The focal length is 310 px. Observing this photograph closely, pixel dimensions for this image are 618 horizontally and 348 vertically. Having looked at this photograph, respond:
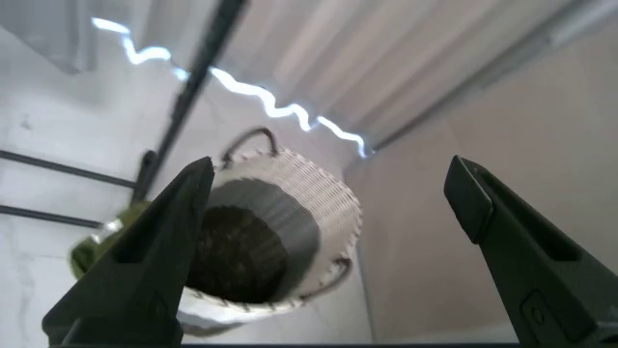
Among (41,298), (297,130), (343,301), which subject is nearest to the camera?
(41,298)

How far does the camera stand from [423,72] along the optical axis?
129.7cm

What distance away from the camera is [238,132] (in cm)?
124.1

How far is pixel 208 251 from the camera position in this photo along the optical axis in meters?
0.940

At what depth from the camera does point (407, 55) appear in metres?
1.221

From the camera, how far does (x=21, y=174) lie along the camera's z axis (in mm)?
777

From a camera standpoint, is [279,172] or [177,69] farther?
[177,69]

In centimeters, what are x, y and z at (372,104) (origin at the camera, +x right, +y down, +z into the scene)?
(31.1, -31.6, 144.7)

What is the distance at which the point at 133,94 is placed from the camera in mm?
1054

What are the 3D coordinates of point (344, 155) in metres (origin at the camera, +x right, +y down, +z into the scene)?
(0.194, -0.088, 1.557)

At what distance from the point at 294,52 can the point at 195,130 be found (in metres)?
0.483

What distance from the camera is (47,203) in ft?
2.562

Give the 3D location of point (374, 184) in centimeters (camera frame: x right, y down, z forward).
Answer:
(30.0, 5.0, 135.7)

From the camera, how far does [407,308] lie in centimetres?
105.2

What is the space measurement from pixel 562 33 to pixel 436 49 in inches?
15.62

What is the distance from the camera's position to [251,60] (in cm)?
124.0

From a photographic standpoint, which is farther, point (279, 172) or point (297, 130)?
point (297, 130)

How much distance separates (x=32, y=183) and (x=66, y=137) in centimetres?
15.6

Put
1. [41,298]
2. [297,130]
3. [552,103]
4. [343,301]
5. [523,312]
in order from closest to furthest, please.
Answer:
[523,312]
[41,298]
[552,103]
[343,301]
[297,130]

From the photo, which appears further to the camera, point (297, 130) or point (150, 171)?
point (297, 130)

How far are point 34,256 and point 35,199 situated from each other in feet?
0.468

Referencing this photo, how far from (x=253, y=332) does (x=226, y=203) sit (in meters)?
0.399

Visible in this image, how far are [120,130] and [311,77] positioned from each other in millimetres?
746
